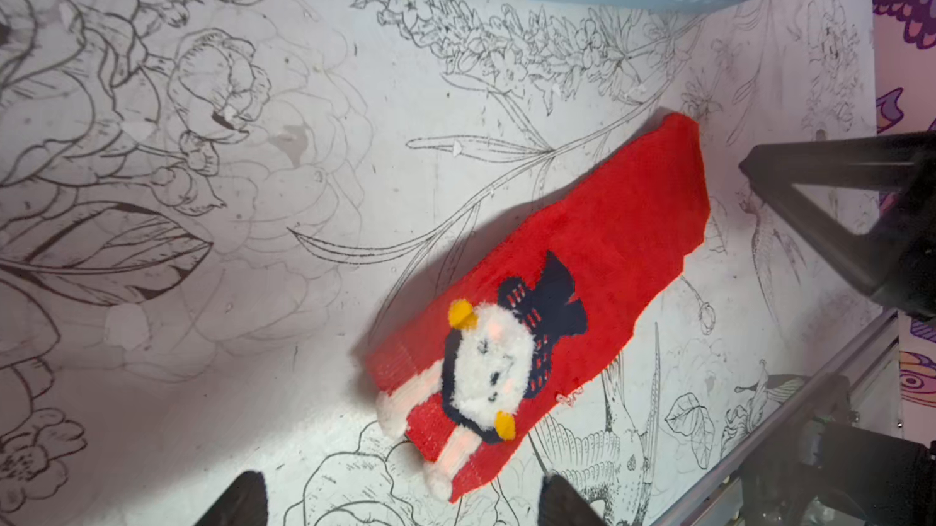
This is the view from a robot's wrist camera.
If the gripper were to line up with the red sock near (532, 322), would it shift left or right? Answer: right
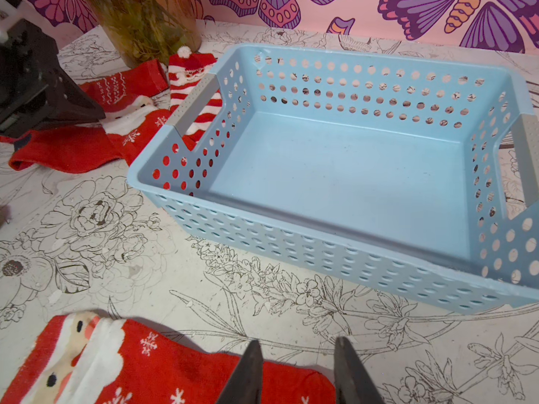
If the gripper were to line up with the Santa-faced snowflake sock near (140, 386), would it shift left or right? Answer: left
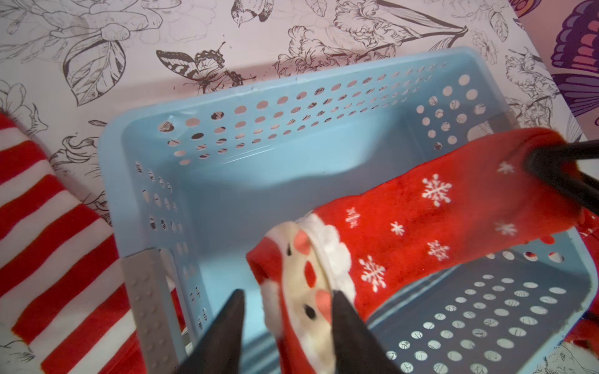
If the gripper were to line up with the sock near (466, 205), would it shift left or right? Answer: right
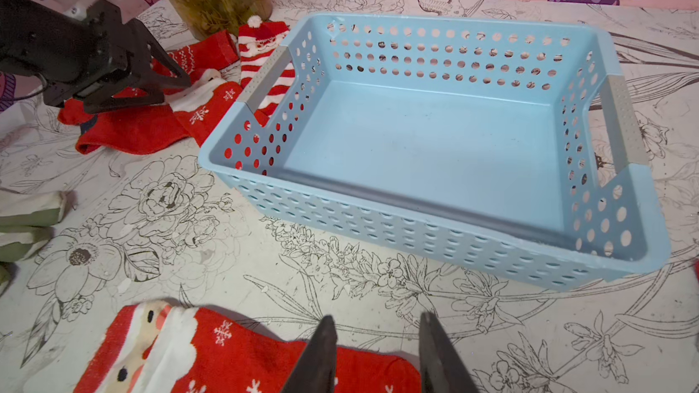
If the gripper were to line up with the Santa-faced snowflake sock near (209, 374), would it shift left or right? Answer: left
